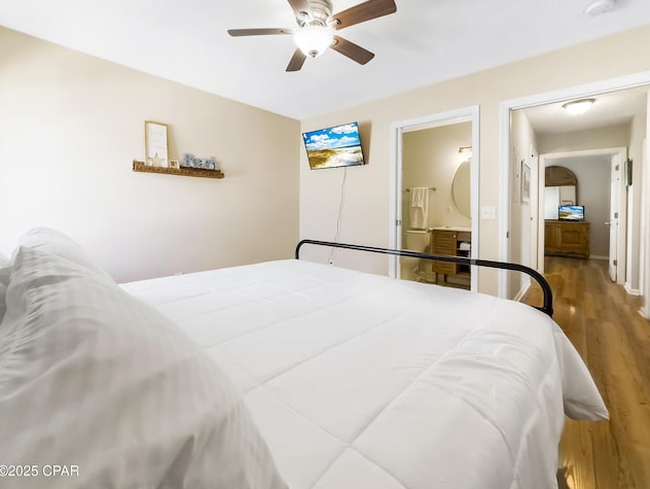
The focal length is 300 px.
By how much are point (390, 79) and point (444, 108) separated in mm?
585

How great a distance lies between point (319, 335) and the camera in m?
1.07

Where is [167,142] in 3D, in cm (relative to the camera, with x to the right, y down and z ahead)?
(-148, -95, 285)

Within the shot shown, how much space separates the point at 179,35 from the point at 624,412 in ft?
11.9

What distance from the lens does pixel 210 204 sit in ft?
10.5

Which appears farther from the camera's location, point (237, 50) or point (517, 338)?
point (237, 50)

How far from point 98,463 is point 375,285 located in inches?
60.1

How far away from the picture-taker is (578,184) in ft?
22.9

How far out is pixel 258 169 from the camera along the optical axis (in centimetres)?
364

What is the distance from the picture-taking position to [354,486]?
0.50 m

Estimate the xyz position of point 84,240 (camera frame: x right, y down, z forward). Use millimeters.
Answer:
(-1917, -32, 2421)

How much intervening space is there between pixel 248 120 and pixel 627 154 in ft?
17.4

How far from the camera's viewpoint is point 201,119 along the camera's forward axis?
309 centimetres

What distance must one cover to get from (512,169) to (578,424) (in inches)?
83.9

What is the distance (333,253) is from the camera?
3922mm

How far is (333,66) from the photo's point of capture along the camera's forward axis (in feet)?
8.55

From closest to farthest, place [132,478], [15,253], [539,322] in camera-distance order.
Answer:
[132,478] → [15,253] → [539,322]

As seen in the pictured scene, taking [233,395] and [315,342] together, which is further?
[315,342]

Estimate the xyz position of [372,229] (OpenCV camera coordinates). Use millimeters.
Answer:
(547, -176, 3479)

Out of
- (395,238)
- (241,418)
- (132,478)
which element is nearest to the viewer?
(132,478)

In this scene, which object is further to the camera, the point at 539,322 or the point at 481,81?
the point at 481,81

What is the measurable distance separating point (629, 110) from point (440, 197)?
8.19 ft

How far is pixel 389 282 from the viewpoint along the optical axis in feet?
5.87
